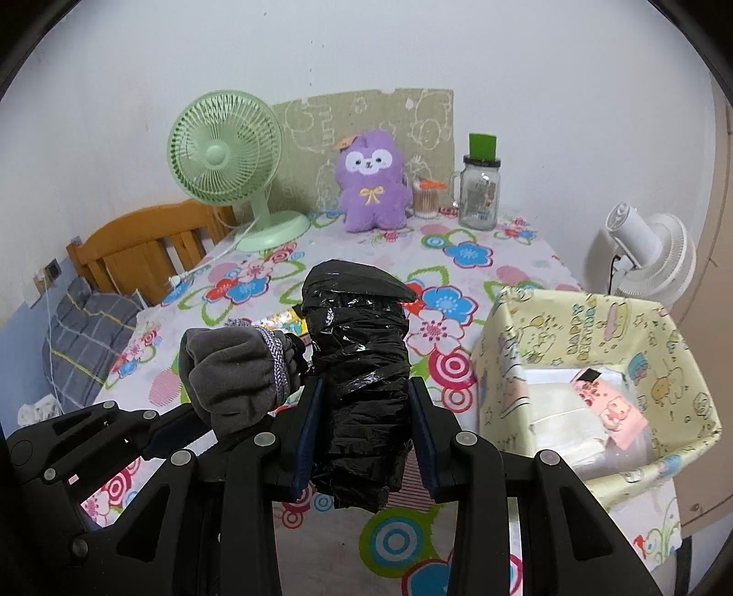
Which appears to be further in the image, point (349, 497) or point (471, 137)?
point (471, 137)

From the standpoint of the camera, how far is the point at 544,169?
1.697 feet

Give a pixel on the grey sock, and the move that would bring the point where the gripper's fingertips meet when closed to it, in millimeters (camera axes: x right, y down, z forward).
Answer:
[229,372], offset (-55, -13, -27)

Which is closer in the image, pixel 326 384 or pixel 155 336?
pixel 326 384

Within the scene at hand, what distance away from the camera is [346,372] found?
4.45 inches

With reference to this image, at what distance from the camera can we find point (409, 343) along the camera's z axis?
303mm

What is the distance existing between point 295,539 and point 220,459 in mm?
152

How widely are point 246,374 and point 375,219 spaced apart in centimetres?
46.2

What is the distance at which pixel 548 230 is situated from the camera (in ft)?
2.024

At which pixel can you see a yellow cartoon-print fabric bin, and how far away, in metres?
(596,367), 0.216 metres

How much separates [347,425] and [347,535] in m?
0.137

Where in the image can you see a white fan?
(651, 257)

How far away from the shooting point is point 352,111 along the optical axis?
498mm

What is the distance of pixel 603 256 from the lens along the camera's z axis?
0.623m

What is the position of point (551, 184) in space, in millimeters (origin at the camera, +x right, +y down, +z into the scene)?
(467, -322, 537)

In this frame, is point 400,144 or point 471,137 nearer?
point 471,137

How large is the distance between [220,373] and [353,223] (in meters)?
0.469

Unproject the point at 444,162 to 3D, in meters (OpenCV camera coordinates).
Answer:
(0.180, -0.343, 0.555)

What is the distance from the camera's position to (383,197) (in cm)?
49.6

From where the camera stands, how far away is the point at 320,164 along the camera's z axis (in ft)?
1.921
